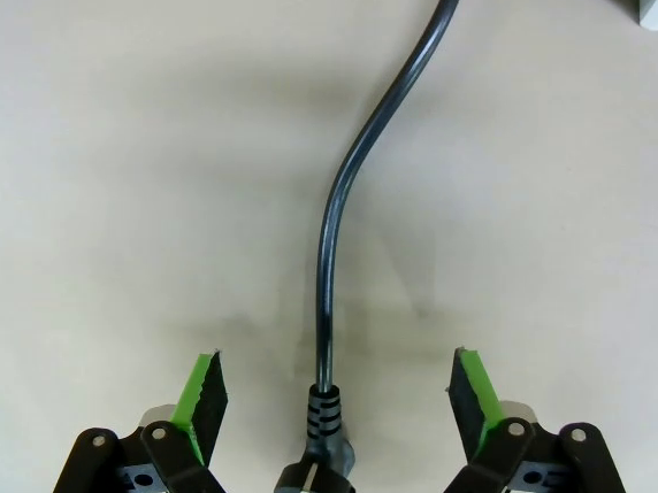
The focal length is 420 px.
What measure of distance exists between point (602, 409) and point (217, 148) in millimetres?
231

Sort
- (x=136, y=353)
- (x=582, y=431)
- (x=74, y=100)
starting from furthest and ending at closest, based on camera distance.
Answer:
(x=136, y=353)
(x=74, y=100)
(x=582, y=431)

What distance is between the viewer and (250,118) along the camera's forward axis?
15.1 cm

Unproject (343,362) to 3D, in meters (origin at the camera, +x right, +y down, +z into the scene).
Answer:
(0.006, 0.050, 0.175)

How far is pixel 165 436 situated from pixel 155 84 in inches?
5.05

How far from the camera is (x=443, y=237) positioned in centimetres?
16.0

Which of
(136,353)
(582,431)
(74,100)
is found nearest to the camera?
(582,431)

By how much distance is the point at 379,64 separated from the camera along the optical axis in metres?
0.144

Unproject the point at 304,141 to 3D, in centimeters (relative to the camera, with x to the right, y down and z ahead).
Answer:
(-0.9, -3.9, 15.2)

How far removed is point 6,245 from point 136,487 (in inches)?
6.01

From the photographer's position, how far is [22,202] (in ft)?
0.528

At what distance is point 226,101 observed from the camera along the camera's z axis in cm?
14.9

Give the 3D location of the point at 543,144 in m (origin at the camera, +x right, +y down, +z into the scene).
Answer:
(0.086, -0.041, 0.149)

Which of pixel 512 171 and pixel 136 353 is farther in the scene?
pixel 136 353

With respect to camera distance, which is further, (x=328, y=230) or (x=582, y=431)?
(x=328, y=230)

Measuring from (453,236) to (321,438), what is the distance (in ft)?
0.328

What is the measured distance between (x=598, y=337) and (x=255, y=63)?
0.196 metres

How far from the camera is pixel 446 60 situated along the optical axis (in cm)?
14.3

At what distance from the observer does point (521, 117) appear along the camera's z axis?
0.481 ft

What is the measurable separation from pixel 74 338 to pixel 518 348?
212mm

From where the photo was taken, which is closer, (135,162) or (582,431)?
(582,431)

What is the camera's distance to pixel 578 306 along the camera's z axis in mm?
166

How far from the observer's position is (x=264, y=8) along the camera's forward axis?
5.49 inches
